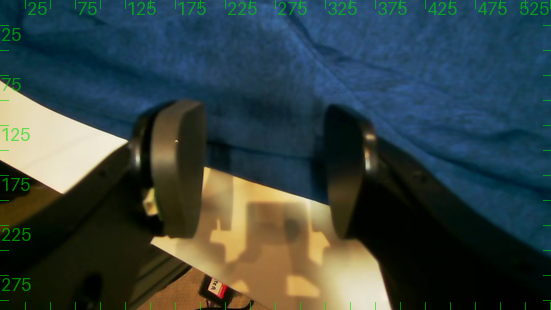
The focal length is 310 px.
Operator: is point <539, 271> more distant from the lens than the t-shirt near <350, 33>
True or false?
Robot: False
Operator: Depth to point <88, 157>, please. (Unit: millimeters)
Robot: Approx. 204mm
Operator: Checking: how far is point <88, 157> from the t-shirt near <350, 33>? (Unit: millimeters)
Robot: Approx. 184mm
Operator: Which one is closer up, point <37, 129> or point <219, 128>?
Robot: Point <219, 128>
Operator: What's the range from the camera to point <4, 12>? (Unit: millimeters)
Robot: Approx. 200mm
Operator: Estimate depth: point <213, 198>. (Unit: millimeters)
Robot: Approx. 189mm
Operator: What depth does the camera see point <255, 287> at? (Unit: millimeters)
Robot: Approx. 188mm
